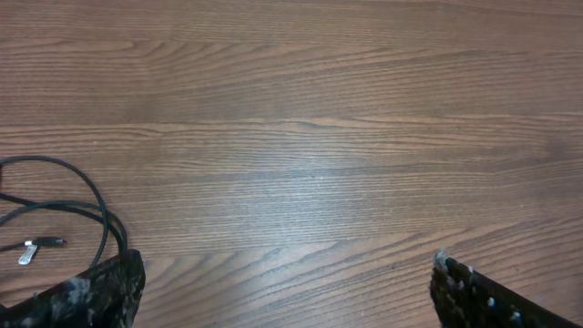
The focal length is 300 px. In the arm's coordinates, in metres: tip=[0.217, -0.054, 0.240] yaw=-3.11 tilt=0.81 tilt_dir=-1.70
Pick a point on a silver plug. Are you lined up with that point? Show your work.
Silver plug: at (27, 253)
Where the gripper would land if lowered vertically: (253, 269)
Gap right in the picture ≈ -0.226 m
Gap up in the picture ≈ 0.012 m
Picture right, in the arm's axes = (cos(yaw), sin(yaw)) = (cos(-3.11), sin(-3.11)) = (-1.000, -0.032)
Picture up, in the arm's axes = (-sin(yaw), cos(yaw)) = (0.032, -1.000)
Move = gap right · picture right + gap up · picture up = -0.226 · (-1.000, -0.032) + 0.012 · (0.032, -1.000) = (0.226, -0.005) m
Target = tip + move = (0.217, -0.054) + (0.226, -0.005) = (0.443, -0.059) m
Length of the move = √(0.226² + (-0.005)²) = 0.226 m
Lined up (within 0.02 m)? 0.226 ≥ 0.02, so no
